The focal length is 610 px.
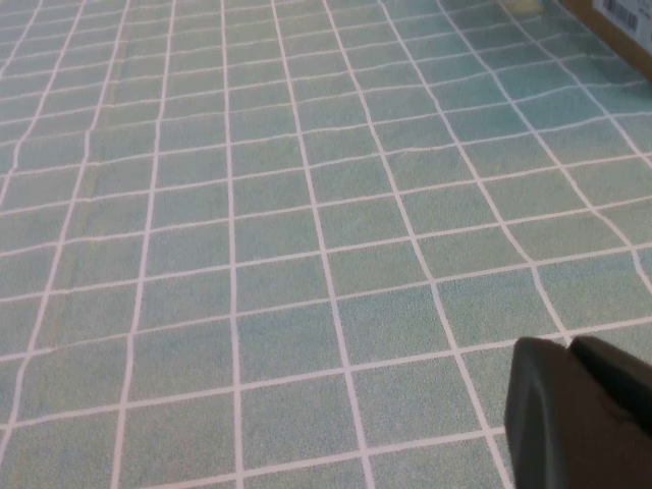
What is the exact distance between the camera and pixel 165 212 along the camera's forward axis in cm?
35.0

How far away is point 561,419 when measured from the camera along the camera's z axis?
8.4 cm

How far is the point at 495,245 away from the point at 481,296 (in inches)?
1.40

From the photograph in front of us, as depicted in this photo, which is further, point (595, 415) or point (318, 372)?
point (318, 372)

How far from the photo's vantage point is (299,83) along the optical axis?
1.463ft

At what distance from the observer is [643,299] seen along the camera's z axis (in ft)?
0.877

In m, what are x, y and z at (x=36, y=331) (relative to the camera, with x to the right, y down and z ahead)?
(-0.135, 0.037, 0.294)

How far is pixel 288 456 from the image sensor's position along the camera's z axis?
233mm

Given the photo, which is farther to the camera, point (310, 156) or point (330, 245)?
point (310, 156)

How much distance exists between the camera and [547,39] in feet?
1.495

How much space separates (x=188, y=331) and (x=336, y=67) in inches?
10.10

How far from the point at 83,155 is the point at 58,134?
37 mm

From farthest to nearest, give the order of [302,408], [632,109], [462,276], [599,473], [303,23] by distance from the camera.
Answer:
[303,23]
[632,109]
[462,276]
[302,408]
[599,473]

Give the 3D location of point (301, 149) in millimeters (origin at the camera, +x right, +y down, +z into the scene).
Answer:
(-13, -65, 384)

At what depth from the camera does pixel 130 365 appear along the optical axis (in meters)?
0.273

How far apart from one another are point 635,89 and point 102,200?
1.101ft

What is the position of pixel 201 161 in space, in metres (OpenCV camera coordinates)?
(-0.075, -0.057, 0.384)

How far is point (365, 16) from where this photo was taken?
52.1 cm

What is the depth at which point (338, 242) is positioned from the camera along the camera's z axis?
0.316 metres

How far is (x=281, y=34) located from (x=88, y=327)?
0.316 metres

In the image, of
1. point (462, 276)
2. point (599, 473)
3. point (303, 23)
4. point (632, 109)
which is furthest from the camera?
point (303, 23)

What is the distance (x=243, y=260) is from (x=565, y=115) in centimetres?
21.7

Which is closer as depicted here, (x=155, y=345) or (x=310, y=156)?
(x=155, y=345)
